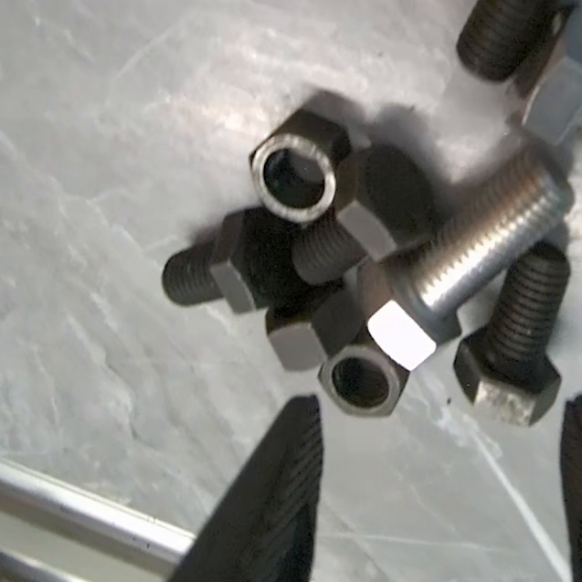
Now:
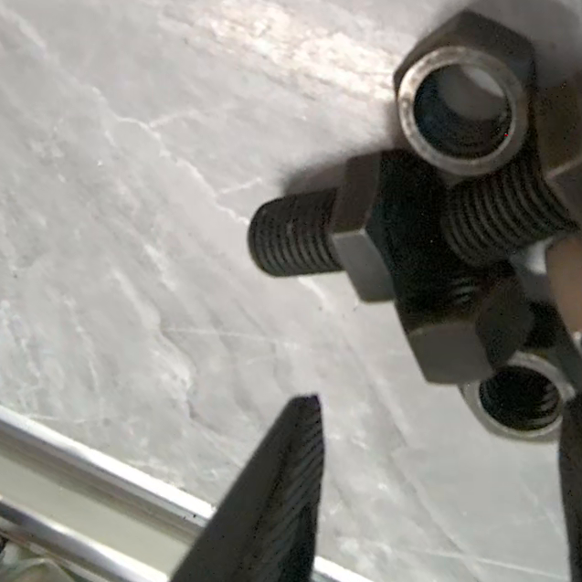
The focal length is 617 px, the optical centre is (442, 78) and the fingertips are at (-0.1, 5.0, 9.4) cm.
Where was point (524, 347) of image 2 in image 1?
[354, 340]
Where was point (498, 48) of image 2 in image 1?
[312, 135]
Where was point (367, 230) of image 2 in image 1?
[232, 262]
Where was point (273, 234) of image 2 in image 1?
[178, 273]
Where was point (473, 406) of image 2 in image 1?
[329, 391]
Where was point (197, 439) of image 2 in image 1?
[139, 457]
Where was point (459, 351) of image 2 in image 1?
[305, 346]
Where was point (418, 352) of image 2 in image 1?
[277, 350]
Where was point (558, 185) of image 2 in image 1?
[346, 223]
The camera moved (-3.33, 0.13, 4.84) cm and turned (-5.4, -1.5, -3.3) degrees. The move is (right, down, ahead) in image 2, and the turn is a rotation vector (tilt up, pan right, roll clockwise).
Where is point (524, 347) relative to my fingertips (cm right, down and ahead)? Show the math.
Match in image 1: (354, 340)
Lens distortion: small
Corrected for the turn = (354, 340) rotated by (5.4, 1.5, 3.3) degrees = (360, 268)
Disparity in x = 360 - 524 = -164 px
Pixels from centre = 360 - 442 = -82 px
Depth = (focal length · move right - pixels from centre · move ahead) / disparity = (617 · (-3.33) - (-82) · 4.84) / (-164) = (-2054.61 - (-396.88)) / (-164) = -1657.73 / (-164) = 10.1 cm
Right of the camera ≈ 1.4 cm
Down from the camera ≈ 4.1 cm
From the fingertips = (right, down, depth) - fingertips = (1.4, 4.1, 10.1) - (-0.1, 5.0, 9.4) = (1.5, -0.9, 0.7) cm
Is that point where the fingertips would close? maybe
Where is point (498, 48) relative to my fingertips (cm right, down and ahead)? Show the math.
Match in image 1: (312, 135)
Lens distortion: small
Corrected for the turn = (312, 135) rotated by (5.4, 1.5, 3.3) degrees = (328, 70)
Disparity in x = 328 - 498 = -170 px
Pixels from centre = 328 - 442 = -114 px
Depth = (focal length · move right - pixels from centre · move ahead) / disparity = (617 · (-3.33) - (-114) · 4.84) / (-170) = (-2054.61 - (-551.76)) / (-170) = -1502.85 / (-170) = 8.8 cm
Right of the camera = (x - centre x) · depth / focal length = (498 - 442) · 8.8 / 617 = 0.8 cm
Down from the camera = (y - centre y) · depth / focal length = (48 - 78) · 8.8 / 617 = -0.4 cm
From the fingertips = (right, down, depth) - fingertips = (0.8, -0.4, 8.8) - (-0.1, 5.0, 9.4) = (0.9, -5.4, -0.6) cm
Is that point where the fingertips would close? no
